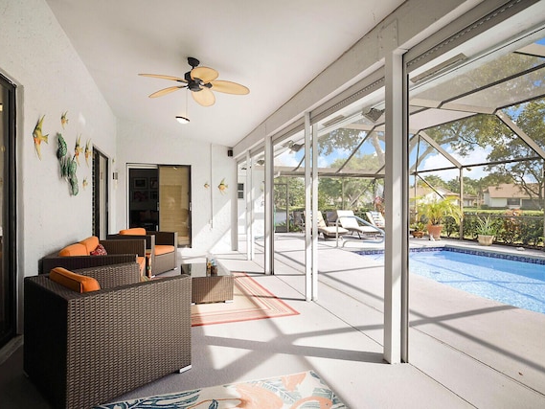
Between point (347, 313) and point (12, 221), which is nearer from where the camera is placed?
point (12, 221)

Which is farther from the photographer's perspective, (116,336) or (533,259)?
(533,259)

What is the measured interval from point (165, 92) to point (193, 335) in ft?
8.57

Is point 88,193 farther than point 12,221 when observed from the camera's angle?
Yes

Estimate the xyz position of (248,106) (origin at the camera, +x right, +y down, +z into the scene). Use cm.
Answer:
(-37, -149, 501)

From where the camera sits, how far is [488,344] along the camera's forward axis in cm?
274

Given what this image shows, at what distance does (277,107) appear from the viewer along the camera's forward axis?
483 centimetres

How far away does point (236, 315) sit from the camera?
3378 mm

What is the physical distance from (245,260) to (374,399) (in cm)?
495

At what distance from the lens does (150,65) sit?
13.3 feet

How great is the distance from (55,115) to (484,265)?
22.9ft

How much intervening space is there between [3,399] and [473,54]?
11.7 feet

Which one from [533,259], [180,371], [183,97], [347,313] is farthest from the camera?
[183,97]

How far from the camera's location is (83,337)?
1706 mm

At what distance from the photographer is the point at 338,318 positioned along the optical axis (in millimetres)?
3360

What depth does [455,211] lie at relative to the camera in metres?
6.71

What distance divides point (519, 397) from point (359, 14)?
2.74 metres

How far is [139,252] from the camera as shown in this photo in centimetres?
441

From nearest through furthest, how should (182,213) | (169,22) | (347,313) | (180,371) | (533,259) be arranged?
(180,371)
(169,22)
(347,313)
(533,259)
(182,213)

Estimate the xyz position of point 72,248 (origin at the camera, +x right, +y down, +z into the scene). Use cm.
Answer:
(-202, 44, 327)

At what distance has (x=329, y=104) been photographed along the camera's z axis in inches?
141

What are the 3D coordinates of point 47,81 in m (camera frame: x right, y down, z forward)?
(-2.22, -1.21, 3.19)

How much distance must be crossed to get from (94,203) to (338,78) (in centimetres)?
457
